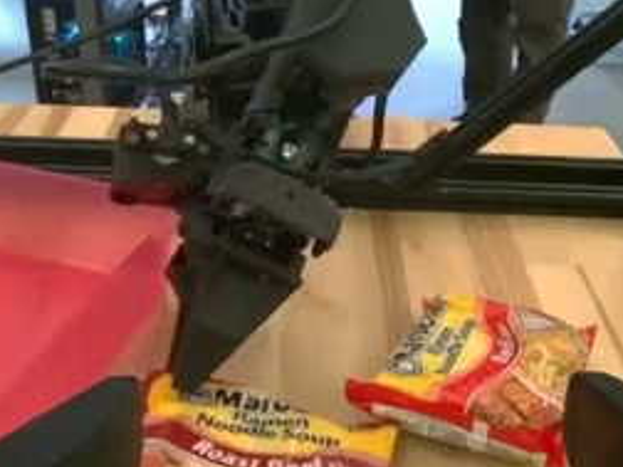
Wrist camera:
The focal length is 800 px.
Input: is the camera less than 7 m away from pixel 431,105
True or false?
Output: True.
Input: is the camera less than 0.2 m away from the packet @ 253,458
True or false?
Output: False.
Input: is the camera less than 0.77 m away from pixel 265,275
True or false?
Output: True.
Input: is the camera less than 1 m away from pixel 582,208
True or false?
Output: True.
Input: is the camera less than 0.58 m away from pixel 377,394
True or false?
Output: True.
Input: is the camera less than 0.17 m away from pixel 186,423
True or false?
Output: False.
